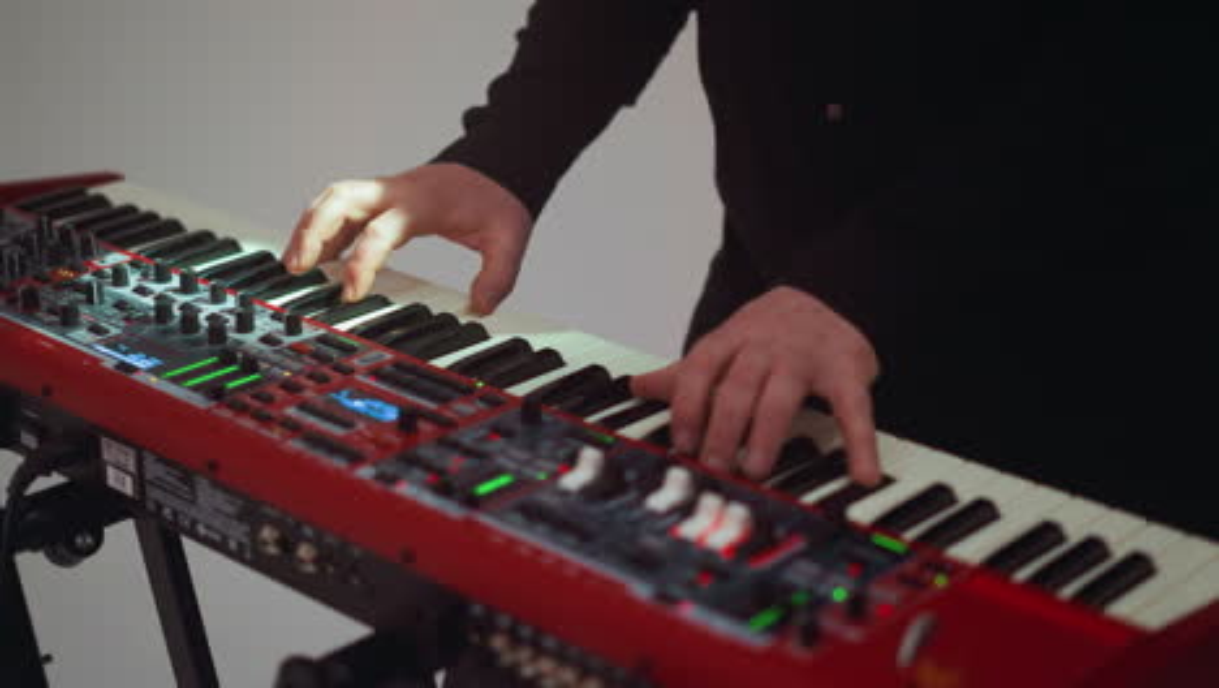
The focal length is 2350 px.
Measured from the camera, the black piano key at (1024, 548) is 184 centimeters away.
